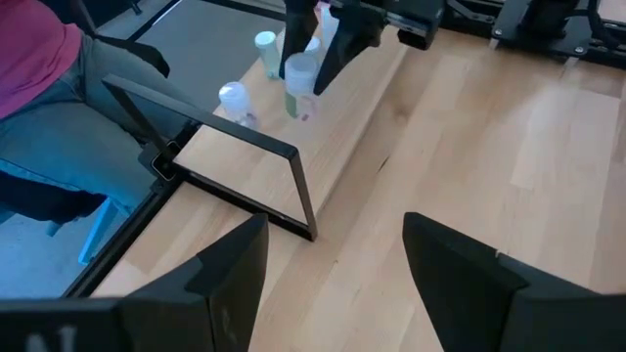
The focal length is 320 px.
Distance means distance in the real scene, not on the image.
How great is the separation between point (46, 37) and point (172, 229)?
526 millimetres

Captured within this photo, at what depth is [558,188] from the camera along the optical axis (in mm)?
366

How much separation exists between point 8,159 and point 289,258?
2.328ft

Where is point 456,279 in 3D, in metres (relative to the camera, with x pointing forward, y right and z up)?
(0.077, 0.035, -0.026)

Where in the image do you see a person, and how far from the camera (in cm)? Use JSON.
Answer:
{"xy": [39, 108], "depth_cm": 64.9}

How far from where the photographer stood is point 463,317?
0.246 feet

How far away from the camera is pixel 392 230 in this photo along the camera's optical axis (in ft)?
1.198

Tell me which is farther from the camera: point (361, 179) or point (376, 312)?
point (361, 179)

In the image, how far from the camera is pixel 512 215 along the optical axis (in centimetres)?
35.7

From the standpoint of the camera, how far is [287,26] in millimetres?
282

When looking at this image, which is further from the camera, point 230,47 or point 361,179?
point 230,47

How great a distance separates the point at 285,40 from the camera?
284 mm

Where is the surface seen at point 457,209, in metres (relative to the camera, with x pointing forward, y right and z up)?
(0.369, 0.168, -0.042)

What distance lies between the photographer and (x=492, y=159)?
1.300ft

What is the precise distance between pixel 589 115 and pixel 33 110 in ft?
3.213

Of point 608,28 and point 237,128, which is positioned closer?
point 237,128

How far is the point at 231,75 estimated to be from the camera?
6.052 feet

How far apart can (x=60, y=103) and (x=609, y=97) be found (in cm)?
99.7
